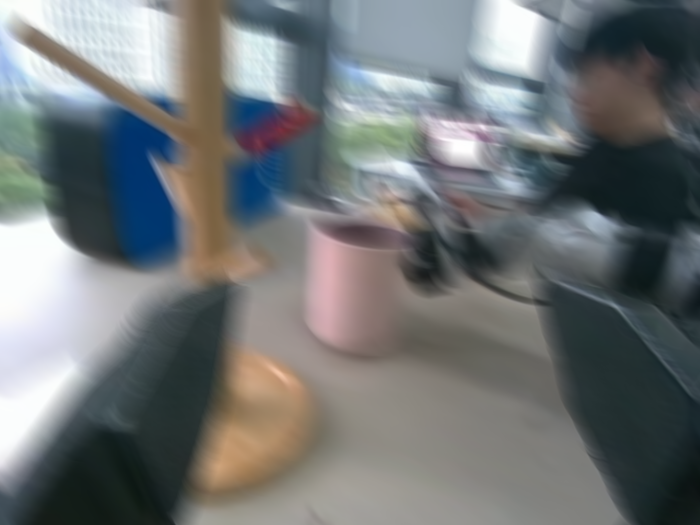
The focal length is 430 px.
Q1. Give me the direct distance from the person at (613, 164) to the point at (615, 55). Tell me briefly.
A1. My estimate is 20.4 cm.

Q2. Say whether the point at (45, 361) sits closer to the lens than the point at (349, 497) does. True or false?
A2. false

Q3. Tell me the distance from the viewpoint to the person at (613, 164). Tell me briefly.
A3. Approximately 83.6 cm.

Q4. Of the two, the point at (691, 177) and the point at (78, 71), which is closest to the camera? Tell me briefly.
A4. It's the point at (78, 71).

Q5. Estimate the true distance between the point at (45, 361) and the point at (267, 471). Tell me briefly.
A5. Roughly 20.6 cm.

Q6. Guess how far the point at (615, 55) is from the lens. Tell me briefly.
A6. Close to 80.4 cm.

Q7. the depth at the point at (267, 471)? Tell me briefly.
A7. It's about 24.2 cm away.

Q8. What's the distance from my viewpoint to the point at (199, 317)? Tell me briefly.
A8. The depth is 7.8 cm.

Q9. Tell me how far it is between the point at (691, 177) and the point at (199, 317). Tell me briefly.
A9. My estimate is 98.7 cm.

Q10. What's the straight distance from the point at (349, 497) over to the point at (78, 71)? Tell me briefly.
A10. They're about 24.4 cm apart.

